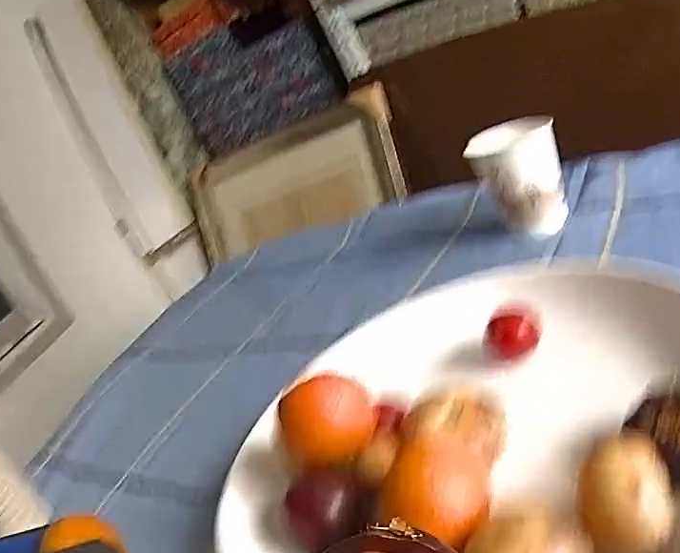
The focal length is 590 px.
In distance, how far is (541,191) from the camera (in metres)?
0.454

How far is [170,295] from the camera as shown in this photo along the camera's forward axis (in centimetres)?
168.1

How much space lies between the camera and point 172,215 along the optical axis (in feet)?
5.660

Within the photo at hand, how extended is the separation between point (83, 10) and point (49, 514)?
159.1 cm

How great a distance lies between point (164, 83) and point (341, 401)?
1738 millimetres

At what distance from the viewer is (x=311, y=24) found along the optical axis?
1464mm

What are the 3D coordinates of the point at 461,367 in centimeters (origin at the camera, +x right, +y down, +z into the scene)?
(6.9, 5.1, 32.6)

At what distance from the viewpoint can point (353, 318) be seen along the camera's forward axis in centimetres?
47.3

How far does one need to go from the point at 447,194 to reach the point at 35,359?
1.164 meters

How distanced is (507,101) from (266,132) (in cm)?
72.5

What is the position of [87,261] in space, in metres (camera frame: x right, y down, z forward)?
(-0.683, -0.070, 1.501)

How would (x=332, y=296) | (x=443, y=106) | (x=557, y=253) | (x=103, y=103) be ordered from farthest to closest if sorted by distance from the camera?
1. (x=103, y=103)
2. (x=443, y=106)
3. (x=332, y=296)
4. (x=557, y=253)

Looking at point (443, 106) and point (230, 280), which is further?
point (443, 106)

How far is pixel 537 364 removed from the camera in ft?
0.985

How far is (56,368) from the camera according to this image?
137.6 centimetres

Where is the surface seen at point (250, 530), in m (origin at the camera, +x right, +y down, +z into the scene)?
(-0.042, 0.112, 0.245)

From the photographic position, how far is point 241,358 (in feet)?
1.649

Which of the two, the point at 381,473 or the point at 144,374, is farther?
the point at 144,374

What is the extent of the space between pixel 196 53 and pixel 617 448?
1750 mm

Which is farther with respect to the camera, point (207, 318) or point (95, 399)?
point (207, 318)

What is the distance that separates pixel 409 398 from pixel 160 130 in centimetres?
160.1

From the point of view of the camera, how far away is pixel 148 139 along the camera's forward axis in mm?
1679

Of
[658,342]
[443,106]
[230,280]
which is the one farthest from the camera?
[443,106]
